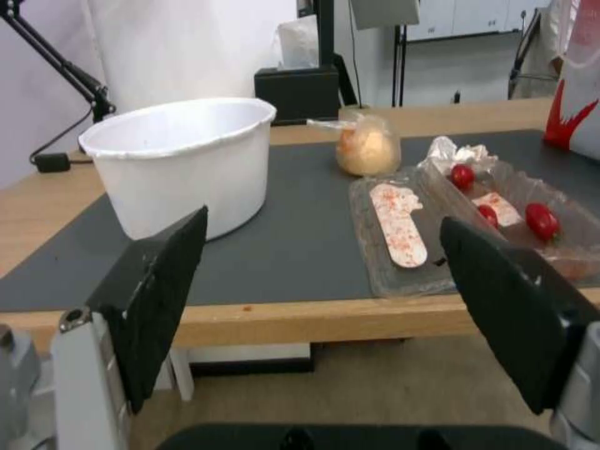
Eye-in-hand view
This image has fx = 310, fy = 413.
What depth does the camera see pixel (484, 194) at? -> about 36.4 centimetres
At which pixel can you see the white bowl, and how far away, in cm? Answer 'skip' if you can't see it. -> (181, 159), 28.2 centimetres
